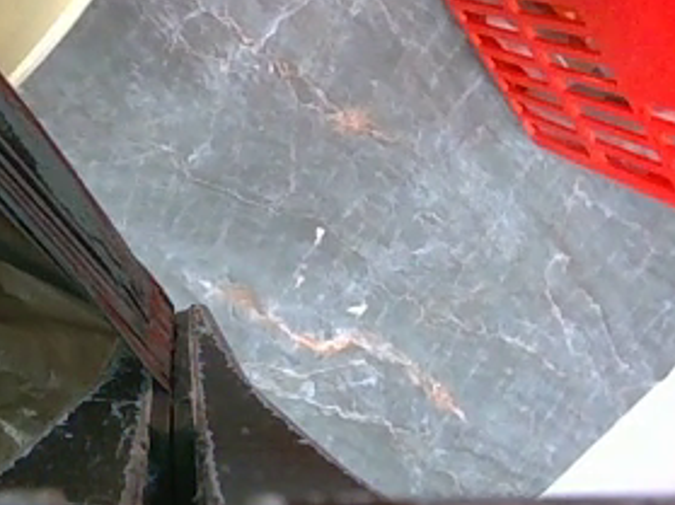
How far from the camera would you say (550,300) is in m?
0.552

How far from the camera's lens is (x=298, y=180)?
0.453 metres

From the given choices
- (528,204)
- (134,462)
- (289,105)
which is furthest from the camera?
(528,204)

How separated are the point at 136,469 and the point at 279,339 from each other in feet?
1.276

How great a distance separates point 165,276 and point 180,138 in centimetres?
6.4

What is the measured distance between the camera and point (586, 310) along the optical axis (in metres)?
0.567

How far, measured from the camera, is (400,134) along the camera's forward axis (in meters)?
0.474

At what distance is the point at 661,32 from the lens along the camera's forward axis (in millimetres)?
333

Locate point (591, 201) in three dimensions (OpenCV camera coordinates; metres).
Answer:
(0.137, -0.029, 0.547)

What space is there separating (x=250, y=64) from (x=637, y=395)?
0.330 meters

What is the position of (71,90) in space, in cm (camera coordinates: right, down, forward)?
(-11.2, -6.8, 38.7)

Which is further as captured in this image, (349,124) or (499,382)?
(499,382)

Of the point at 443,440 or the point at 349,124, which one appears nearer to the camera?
the point at 349,124

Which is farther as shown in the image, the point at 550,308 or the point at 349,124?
the point at 550,308

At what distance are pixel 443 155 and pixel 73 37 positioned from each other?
19.9cm

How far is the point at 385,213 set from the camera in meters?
0.482

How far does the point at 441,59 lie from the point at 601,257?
0.532ft

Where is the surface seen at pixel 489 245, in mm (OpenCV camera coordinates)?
(78, -4, 520)

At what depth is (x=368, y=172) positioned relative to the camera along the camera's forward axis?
47.1 cm

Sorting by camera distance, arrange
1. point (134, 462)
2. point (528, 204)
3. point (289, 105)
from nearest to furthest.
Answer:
1. point (134, 462)
2. point (289, 105)
3. point (528, 204)

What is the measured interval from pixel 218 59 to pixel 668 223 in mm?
299

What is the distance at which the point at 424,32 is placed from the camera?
46.6cm

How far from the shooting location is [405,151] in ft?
1.570
